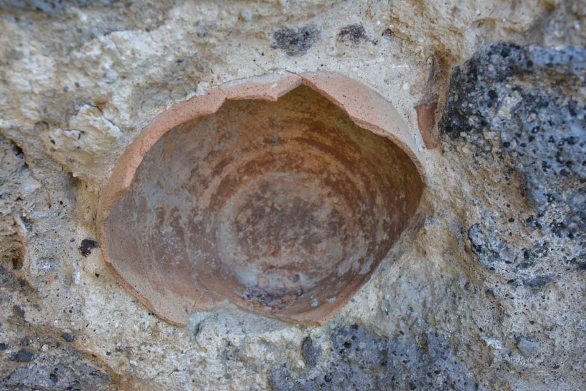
Give your best guess for how wide the broken pot rim is. (Unit: cm) The broken pot rim: about 13.4 centimetres.
What depth does the camera see the broken pot rim at in cm? Looks like 31.4 centimetres.
